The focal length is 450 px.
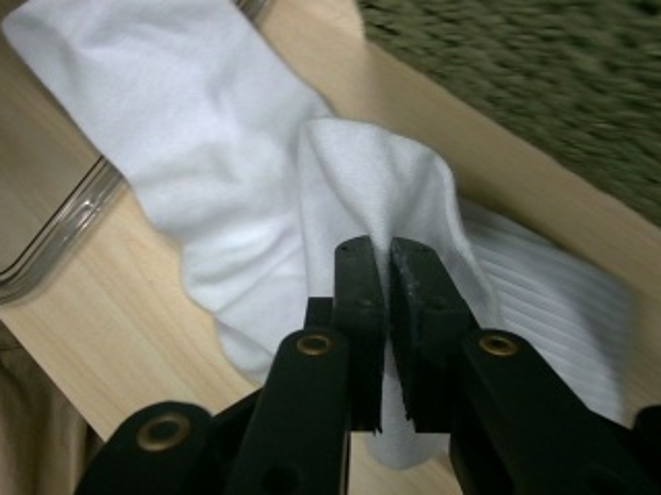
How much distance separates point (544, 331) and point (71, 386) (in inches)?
7.16

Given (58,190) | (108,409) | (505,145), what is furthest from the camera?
(58,190)

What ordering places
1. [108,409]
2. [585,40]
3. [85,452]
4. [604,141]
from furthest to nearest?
1. [85,452]
2. [108,409]
3. [604,141]
4. [585,40]

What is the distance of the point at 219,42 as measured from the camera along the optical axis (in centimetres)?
18.2

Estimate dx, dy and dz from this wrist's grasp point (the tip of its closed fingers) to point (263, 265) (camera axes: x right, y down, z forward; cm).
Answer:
(-3.7, 0.0, 6.1)

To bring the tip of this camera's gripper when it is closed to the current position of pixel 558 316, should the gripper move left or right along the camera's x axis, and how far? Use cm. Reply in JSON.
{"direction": "right", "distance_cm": 5.9}

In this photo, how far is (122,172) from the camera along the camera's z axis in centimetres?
18.5

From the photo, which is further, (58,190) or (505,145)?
(58,190)

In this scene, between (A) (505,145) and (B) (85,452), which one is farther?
(B) (85,452)

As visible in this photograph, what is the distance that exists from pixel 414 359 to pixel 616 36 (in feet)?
0.254

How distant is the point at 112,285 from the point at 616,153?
0.618ft

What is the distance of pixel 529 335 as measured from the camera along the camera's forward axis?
137 mm

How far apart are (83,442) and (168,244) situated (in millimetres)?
126

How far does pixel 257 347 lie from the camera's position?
16.6 centimetres

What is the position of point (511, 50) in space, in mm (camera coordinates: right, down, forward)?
(48, -53, 118)

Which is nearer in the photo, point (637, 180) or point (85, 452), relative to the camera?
point (637, 180)

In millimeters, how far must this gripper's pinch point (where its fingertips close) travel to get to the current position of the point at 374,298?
32

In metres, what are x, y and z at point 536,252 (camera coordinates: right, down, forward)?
(0.068, 0.002, 0.146)

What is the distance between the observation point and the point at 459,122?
6.50 inches

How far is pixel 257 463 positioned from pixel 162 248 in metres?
0.151

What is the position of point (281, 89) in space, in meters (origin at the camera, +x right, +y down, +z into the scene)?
(-0.019, -0.063, 0.180)

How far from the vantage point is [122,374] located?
0.595 feet

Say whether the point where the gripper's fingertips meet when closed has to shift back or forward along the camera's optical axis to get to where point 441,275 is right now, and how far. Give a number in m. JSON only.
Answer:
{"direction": "back", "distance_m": 0.026}

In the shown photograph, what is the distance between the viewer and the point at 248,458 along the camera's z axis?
0.165 ft

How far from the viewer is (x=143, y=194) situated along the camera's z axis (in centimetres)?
18.1

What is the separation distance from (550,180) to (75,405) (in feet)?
0.665

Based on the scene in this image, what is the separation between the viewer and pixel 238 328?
6.55 inches
